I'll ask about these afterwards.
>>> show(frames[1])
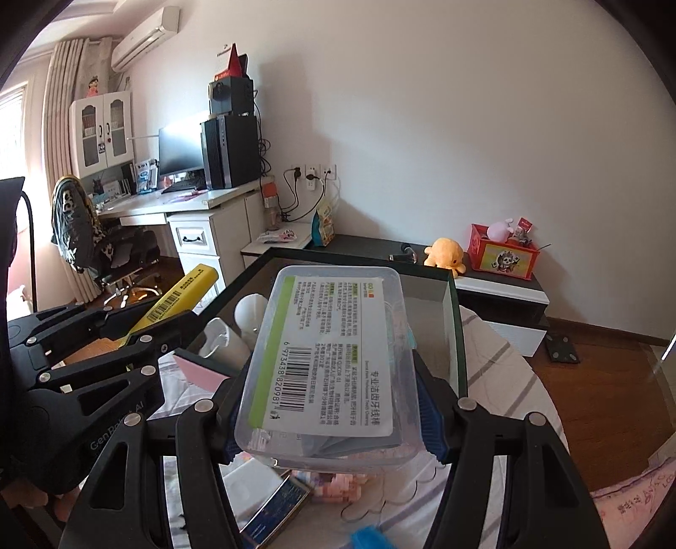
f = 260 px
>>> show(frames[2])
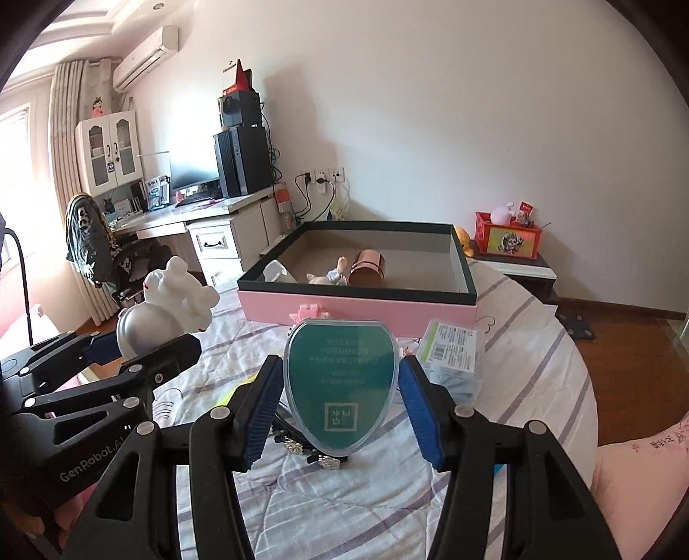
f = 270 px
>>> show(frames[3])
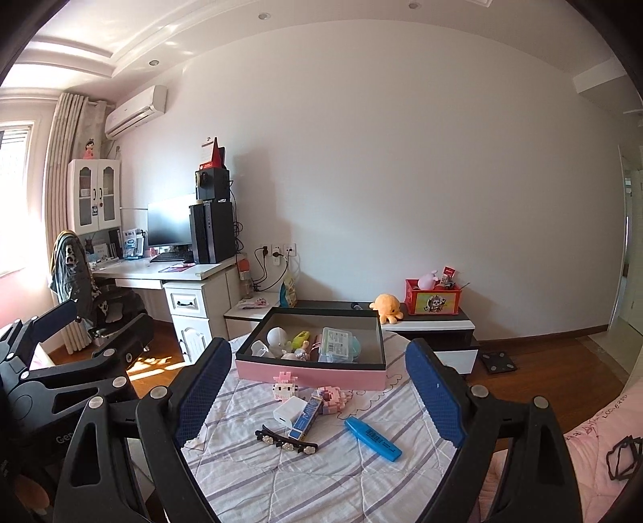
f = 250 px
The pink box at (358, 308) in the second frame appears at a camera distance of 28 cm.
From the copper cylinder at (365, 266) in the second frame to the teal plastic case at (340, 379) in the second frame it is 23 cm.
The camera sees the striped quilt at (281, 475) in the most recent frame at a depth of 24 cm.
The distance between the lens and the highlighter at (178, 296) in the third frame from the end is 15 cm.
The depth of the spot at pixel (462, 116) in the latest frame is 122 cm.
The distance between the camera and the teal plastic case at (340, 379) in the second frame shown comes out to 11 cm.
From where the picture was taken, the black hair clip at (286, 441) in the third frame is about 29 cm away.
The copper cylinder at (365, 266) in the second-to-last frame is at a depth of 33 cm.
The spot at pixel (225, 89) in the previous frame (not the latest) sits 100 cm from the camera.
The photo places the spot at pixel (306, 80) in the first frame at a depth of 103 cm.
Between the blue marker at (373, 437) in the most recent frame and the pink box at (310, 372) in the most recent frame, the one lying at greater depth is the pink box.
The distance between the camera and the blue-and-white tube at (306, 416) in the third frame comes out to 33 cm.
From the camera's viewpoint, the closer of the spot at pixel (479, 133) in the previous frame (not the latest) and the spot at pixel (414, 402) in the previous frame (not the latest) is the spot at pixel (414, 402) in the previous frame (not the latest).
